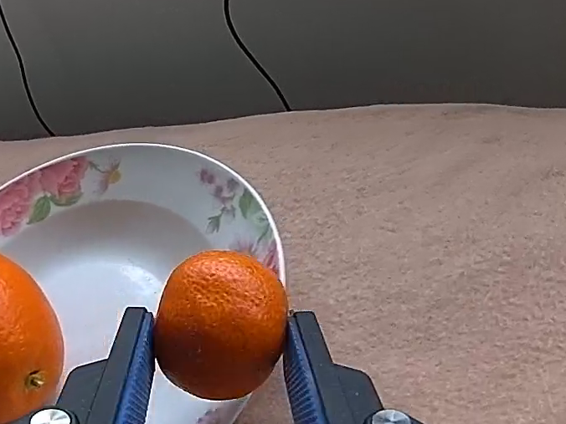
Prompt: Up or down in the image: which way must the mandarin move to reach the white floral plate at column 127, row 168? Format: JSON
Response: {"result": "up"}

Prompt: is a 2 inches opening between the fingers wide enough for the mandarin? Format: JSON
Response: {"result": true}

Prompt: The white floral plate at column 127, row 168 is fixed in place. Closer to the camera or farther from it: which way does the mandarin have to go to reach it? Format: JSON
Response: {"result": "farther"}

